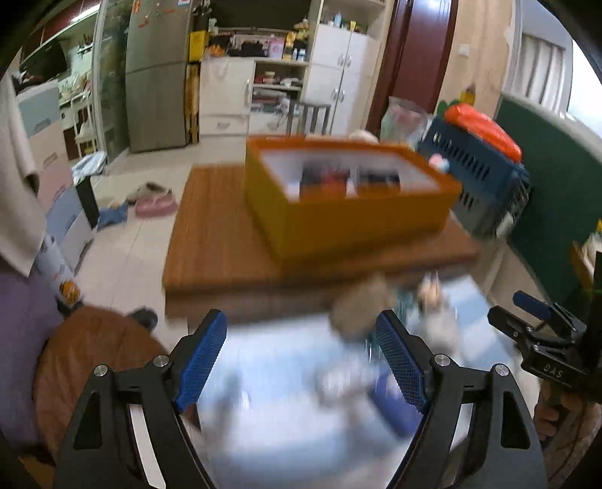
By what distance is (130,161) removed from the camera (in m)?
1.405

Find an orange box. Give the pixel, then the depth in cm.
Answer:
(349, 196), 16.0 cm

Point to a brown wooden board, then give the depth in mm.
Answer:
[214, 240], 198 mm

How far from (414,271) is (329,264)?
0.101m

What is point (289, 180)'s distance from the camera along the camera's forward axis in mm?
274

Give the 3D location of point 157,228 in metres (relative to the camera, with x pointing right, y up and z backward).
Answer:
(-0.662, 0.111, -0.927)

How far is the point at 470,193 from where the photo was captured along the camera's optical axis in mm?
566

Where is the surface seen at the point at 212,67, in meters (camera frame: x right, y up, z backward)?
(-0.679, 1.448, -1.273)

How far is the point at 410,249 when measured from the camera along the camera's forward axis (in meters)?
0.232

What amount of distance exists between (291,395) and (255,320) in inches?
2.82

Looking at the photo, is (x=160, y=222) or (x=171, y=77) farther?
(x=171, y=77)

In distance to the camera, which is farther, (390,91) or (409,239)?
(390,91)

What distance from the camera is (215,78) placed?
1352 mm

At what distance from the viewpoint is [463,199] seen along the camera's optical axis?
606 mm

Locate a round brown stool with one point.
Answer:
[87, 369]

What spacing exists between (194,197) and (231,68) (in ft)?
5.899

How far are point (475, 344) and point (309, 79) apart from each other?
200.7 centimetres

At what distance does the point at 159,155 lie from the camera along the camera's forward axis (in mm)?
1504

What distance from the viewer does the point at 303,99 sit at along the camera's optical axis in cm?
162.2

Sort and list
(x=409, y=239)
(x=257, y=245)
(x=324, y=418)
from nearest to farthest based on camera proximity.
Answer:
(x=324, y=418)
(x=257, y=245)
(x=409, y=239)
